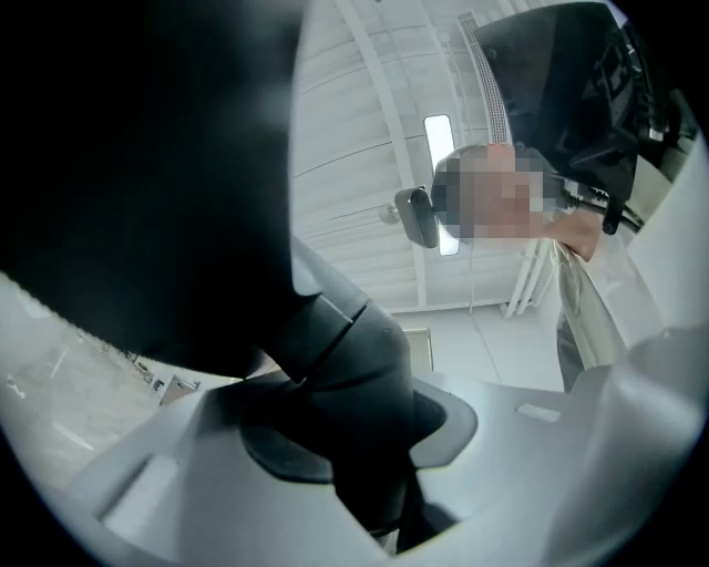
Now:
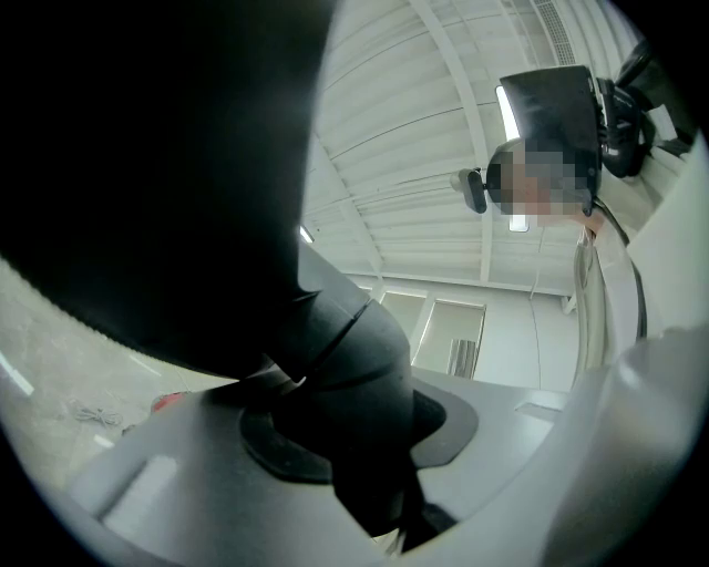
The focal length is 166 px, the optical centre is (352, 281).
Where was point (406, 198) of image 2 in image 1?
[337, 234]
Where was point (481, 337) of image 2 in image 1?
[432, 358]
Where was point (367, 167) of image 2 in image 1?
[296, 204]
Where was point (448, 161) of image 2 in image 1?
[376, 195]
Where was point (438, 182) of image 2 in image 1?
[367, 216]
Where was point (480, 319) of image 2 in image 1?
[426, 342]
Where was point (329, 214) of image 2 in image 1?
hidden
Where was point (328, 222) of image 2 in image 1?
hidden
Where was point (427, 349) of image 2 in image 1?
hidden
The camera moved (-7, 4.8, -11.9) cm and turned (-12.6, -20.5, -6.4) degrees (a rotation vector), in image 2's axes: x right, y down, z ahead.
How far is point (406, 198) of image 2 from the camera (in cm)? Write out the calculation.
Same point in image 1: (337, 234)
Lens distortion: too large to triangulate
Depth ~ 171.8 cm
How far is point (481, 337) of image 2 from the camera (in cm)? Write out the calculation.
Same point in image 1: (432, 358)
Lens distortion: too large to triangulate
Depth ~ 167.5 cm
